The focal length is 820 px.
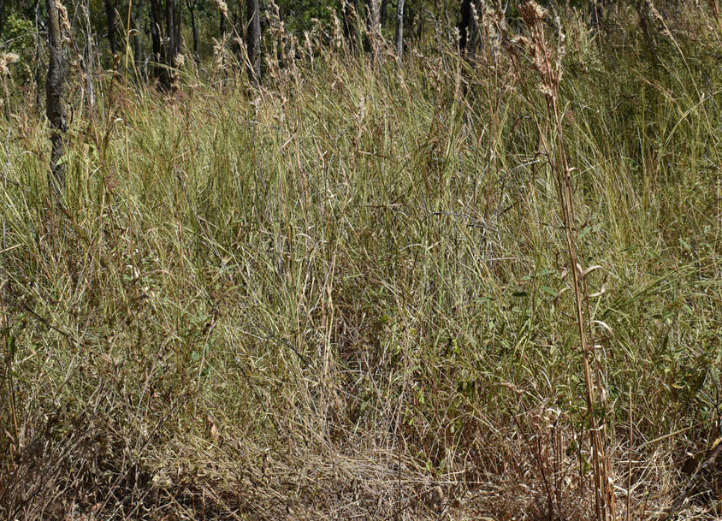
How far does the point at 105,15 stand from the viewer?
26047 mm

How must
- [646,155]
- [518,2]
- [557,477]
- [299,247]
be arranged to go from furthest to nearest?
[646,155], [299,247], [557,477], [518,2]

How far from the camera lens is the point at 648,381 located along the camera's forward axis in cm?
249

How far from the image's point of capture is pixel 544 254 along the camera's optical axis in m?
2.77

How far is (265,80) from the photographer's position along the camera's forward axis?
499 centimetres

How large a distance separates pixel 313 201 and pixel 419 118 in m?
1.28

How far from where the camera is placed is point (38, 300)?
269cm

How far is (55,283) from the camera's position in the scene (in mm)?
2714

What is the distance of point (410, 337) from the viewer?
8.19ft

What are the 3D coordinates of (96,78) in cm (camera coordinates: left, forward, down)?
(114, 349, -78)

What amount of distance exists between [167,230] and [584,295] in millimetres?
1871

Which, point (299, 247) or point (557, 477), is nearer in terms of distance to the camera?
point (557, 477)

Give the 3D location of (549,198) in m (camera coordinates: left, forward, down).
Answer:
(-0.72, 3.14, -0.23)

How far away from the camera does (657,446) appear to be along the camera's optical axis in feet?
7.69

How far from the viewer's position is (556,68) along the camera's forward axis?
1903 mm

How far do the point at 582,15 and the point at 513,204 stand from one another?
3.89 m

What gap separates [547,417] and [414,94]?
3023 millimetres

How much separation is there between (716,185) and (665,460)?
4.27ft

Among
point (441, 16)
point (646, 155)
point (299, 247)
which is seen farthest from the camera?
point (441, 16)

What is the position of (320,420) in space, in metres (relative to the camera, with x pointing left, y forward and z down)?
(0.12, 2.33, 0.45)

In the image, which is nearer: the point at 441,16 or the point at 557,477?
the point at 557,477

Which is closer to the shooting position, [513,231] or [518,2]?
[518,2]

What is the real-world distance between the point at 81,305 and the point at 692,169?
2.46 m
